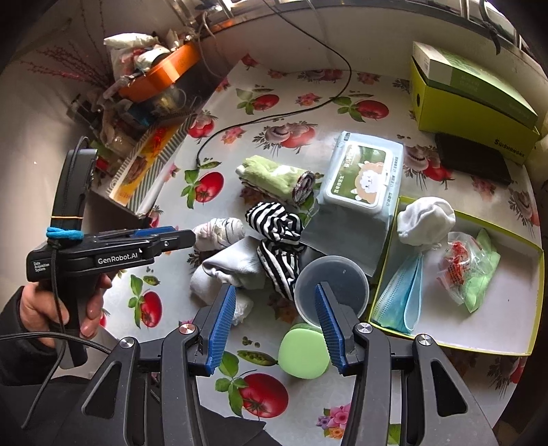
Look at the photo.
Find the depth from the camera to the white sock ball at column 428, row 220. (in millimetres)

Roughly 155 millimeters

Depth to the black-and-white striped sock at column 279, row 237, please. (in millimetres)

Roughly 228 millimeters

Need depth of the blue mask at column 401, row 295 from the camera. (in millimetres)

Roughly 183 millimeters

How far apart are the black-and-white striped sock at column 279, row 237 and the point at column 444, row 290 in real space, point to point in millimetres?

Roughly 211 millimeters

